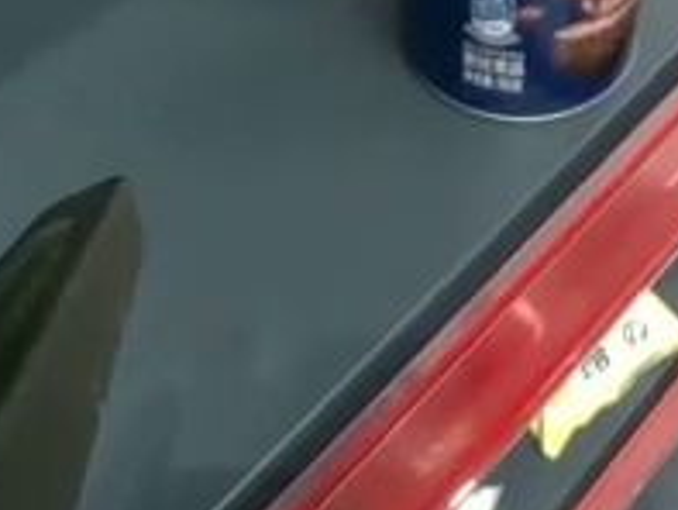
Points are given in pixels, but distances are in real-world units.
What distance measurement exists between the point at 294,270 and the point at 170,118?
6.2 centimetres

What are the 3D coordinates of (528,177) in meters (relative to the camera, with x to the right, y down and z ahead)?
(0.051, -0.021, 0.296)

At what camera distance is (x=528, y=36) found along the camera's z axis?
0.283m

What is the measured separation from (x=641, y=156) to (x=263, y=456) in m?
0.135

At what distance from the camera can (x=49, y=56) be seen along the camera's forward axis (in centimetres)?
33.1

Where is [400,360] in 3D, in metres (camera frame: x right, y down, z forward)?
(0.015, 0.025, 0.269)

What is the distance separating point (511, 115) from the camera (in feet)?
1.002

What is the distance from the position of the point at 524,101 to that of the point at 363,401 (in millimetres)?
95

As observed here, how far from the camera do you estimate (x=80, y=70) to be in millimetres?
327

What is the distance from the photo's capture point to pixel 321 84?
12.48 inches

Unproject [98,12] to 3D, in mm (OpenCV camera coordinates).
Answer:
(-68, -70, 339)

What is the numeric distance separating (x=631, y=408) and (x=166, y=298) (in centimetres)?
49.5

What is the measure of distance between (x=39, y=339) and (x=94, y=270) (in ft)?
0.048

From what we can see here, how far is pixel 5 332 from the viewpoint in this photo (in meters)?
0.102

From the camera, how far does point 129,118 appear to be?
1.038 feet

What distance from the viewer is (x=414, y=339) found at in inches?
10.70

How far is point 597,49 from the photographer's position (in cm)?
29.2

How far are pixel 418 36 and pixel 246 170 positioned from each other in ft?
0.194
